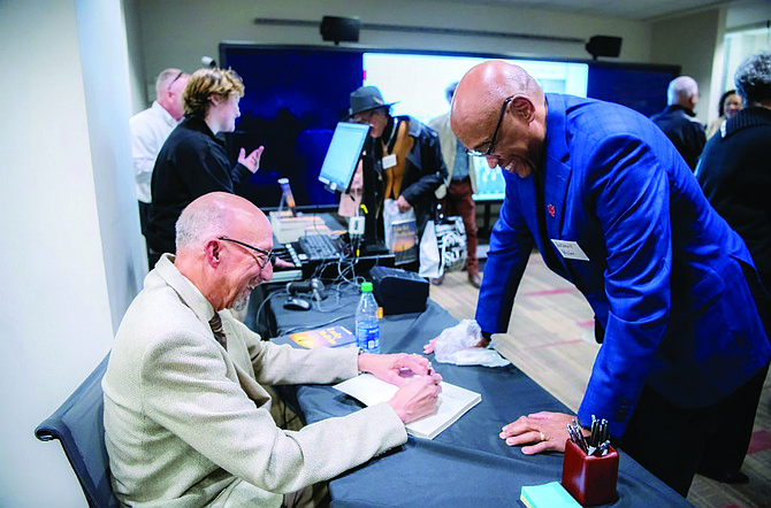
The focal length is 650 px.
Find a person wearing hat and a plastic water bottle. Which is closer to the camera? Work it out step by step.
Person wearing hat: pixel (401, 155), depth ~ 357.2 cm
Plastic water bottle: pixel (367, 321), depth ~ 185.2 cm
Compare the depths: 185.2 < 357.2
Answer: plastic water bottle
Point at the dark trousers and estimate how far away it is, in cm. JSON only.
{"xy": [467, 215], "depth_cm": 466.5}
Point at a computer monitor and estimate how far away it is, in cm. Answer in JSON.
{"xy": [343, 155], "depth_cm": 272.3}
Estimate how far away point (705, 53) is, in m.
6.02
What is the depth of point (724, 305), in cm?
154.5
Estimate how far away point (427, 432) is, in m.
1.49
